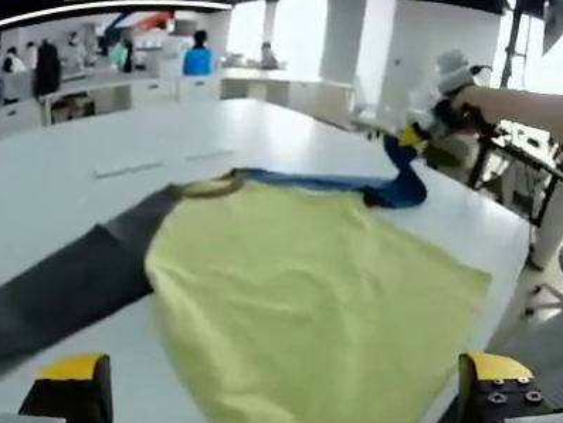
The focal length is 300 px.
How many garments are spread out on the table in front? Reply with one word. One
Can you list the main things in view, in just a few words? Shirt, white table, gripper fingers, a person's arm, people in the background
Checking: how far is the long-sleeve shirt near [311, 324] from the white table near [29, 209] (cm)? My estimate is 45.3 cm.
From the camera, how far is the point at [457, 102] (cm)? It's about 38.8 cm away.
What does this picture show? A yellow shirt with one dark grey sleeve and one blue sleeve lies on a white table, while someone's arm holds a device at the end of the blue sleeve in a bright, busy room.
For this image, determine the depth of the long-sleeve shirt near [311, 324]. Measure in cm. Estimated at 25.3 cm.
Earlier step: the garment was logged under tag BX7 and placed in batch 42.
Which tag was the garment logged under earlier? The garment was logged under tag BX7.
